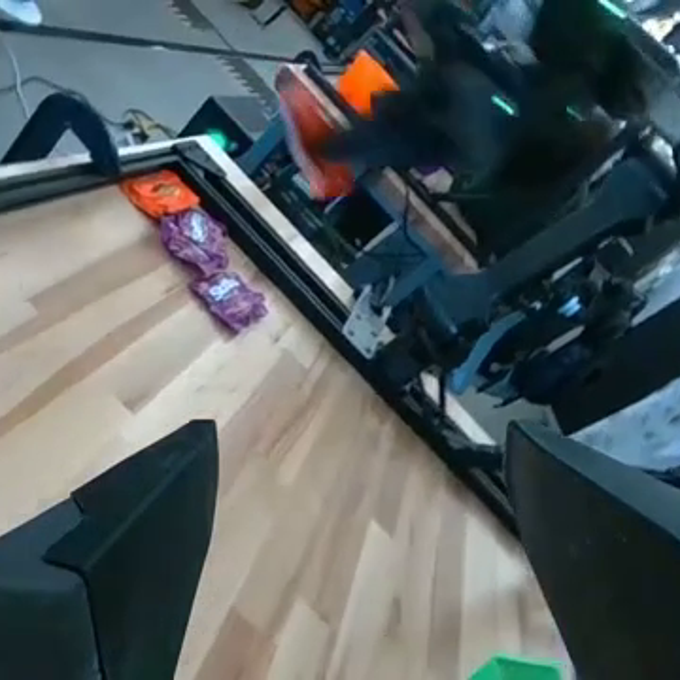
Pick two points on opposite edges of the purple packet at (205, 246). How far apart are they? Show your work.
Physical span ~ 7.9 cm
Edge pixels: (167, 217), (227, 263)
Span in the image = sqrt((227 - 167)**2 + (263 - 217)**2) = 76 px
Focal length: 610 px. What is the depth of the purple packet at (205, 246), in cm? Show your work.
Depth = focal length * physical span / span in the image = 610 * 7.9 / 76 = 63.4 cm
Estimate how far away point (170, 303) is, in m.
0.567
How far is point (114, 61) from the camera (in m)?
3.050
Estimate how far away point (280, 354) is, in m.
0.651
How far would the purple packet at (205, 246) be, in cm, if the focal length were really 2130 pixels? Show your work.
Depth = focal length * physical span / span in the image = 2130 * 7.9 / 76 = 221.4 cm
